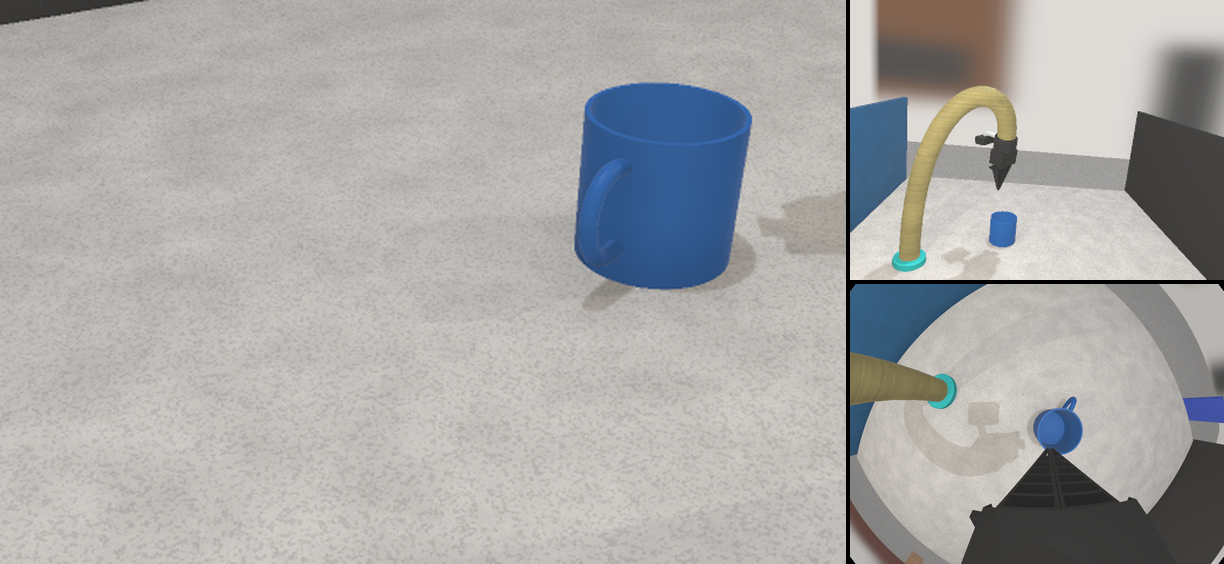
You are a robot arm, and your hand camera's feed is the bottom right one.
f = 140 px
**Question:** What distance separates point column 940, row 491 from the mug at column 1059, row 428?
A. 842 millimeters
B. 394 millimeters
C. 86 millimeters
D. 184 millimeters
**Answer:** B.

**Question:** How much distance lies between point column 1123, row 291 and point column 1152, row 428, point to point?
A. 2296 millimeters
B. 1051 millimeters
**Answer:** A.

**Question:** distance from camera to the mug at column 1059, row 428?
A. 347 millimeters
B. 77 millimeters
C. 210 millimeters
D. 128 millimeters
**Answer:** A.

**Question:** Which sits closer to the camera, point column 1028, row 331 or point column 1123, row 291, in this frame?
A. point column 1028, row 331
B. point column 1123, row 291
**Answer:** A.

